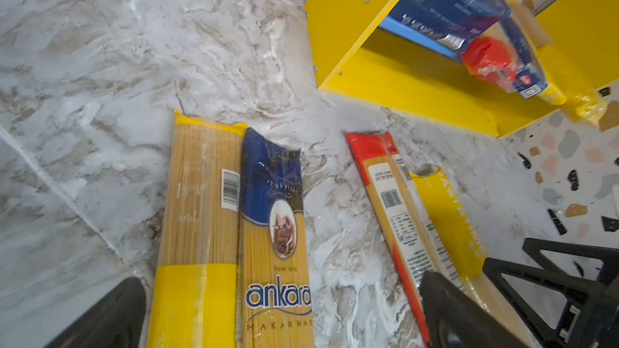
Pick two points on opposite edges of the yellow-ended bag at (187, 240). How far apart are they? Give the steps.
Physical span ≈ 6.9 cm
Edge pixels: (160, 239), (239, 242)
Span in the image = √((239 − 160)² + (242 − 239)²) = 79 px
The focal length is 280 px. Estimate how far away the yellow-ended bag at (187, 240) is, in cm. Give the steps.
Depth = focal length × physical span ÷ span in the image = 280 × 6.9 ÷ 79 = 24.5 cm
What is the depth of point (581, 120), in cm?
47.2
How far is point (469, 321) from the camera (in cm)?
7.0
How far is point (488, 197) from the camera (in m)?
0.53
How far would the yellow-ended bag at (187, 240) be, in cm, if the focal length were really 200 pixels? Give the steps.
Depth = focal length × physical span ÷ span in the image = 200 × 6.9 ÷ 79 = 17.5 cm
